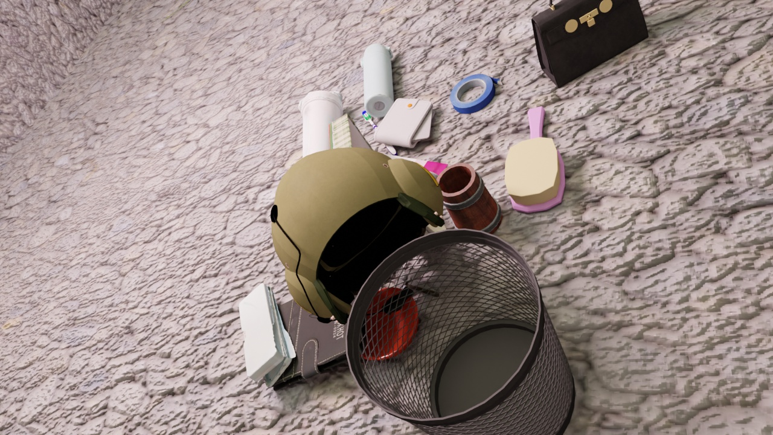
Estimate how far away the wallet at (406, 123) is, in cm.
112.0
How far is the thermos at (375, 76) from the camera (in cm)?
125.4
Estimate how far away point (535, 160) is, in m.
0.905
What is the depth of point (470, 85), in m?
1.099
